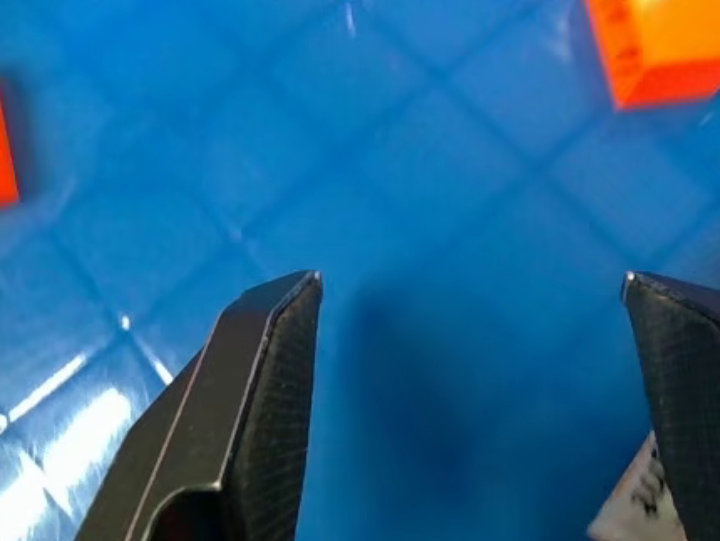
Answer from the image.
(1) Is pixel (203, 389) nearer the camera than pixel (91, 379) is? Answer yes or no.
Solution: Yes
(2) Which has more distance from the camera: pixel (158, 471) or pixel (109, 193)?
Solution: pixel (109, 193)
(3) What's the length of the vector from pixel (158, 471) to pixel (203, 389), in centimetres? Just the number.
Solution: 1.0
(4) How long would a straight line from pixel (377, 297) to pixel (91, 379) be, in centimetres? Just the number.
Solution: 5.2
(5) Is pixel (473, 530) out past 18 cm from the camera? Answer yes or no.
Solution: No
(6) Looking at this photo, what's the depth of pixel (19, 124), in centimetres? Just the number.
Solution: 13.0
